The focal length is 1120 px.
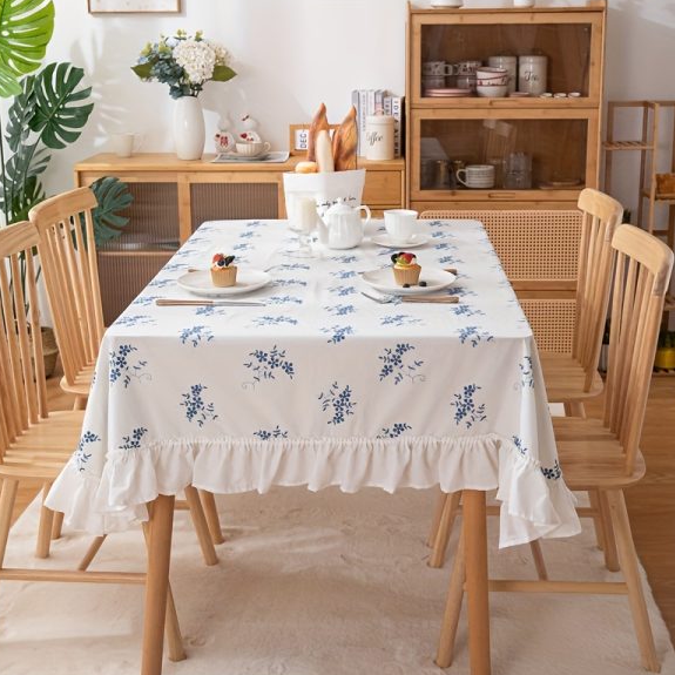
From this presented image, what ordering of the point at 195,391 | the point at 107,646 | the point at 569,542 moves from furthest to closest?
1. the point at 569,542
2. the point at 107,646
3. the point at 195,391

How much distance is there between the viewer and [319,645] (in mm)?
2468

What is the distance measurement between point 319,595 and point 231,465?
69 centimetres

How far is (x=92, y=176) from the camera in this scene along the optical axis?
4.32 m

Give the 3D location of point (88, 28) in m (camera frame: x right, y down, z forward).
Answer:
(-1.00, -1.25, 4.52)

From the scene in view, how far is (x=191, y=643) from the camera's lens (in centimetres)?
248

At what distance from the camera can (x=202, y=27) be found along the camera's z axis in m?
4.50

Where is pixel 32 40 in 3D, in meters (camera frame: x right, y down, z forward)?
(-1.10, -1.07, 4.02)

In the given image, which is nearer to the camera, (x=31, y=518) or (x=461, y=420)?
(x=461, y=420)

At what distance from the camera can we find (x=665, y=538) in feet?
9.84

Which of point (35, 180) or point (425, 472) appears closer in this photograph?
point (425, 472)

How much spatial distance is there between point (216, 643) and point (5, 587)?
619 millimetres

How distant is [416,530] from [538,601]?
1.60 ft

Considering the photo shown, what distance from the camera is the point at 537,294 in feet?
13.8

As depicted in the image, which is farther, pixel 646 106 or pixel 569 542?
pixel 646 106

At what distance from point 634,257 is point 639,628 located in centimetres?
79

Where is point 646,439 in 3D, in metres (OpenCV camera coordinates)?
(1.03, 0.34, 3.71)

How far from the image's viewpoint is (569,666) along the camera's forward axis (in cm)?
238

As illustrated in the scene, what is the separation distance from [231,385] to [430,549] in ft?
3.41

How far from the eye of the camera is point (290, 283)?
2.51m

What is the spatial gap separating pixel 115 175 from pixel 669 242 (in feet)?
7.24

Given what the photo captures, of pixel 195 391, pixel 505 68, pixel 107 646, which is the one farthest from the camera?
pixel 505 68

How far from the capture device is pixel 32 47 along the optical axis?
4029 millimetres
